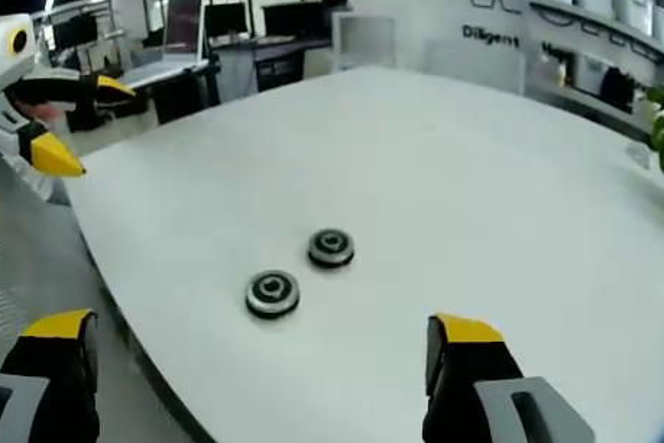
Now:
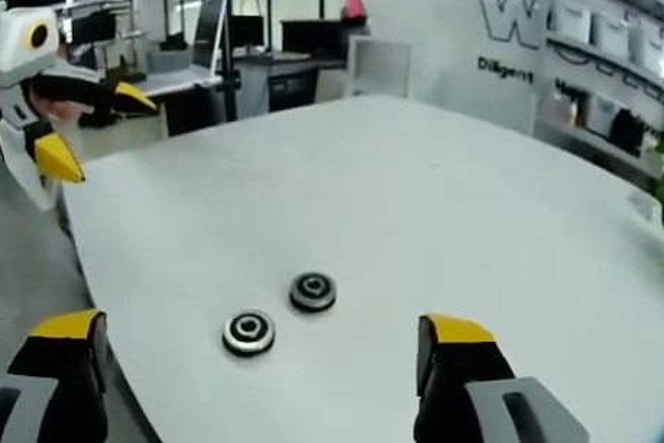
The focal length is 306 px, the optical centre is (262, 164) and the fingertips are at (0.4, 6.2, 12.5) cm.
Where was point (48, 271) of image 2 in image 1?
[54, 262]
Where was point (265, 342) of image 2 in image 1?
[290, 302]
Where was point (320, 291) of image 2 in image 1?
[338, 246]
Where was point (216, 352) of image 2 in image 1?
[240, 316]
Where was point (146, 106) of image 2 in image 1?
[129, 95]
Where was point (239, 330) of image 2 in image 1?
[262, 291]
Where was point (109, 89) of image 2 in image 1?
[91, 84]
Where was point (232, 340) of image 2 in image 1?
[255, 302]
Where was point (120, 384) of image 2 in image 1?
[142, 360]
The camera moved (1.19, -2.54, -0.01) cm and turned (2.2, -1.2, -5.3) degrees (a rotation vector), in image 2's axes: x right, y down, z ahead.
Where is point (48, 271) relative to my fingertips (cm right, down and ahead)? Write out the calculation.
Same point in image 1: (54, 262)
Lens distortion: too large to triangulate
Depth by eye ≈ 24.6 cm
Right of the camera ≈ -22.2 cm
Down from the camera ≈ 11.1 cm
Offset = (right, down, depth) - fingertips = (-22.2, 11.1, 24.6) - (0.4, 6.2, 12.5) = (-22.6, 4.9, 12.1) cm
Between the fingers? no
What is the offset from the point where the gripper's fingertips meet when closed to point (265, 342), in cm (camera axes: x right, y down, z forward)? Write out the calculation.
Same point in image 1: (290, 302)
Lens distortion: too large to triangulate
Depth by eye ≈ 21.0 cm
Right of the camera ≈ 0.2 cm
Down from the camera ≈ 13.9 cm
Offset = (right, down, depth) - fingertips = (0.2, 13.9, 21.0) - (0.4, 6.2, 12.5) = (-0.2, 7.7, 8.5) cm
Between the fingers? no
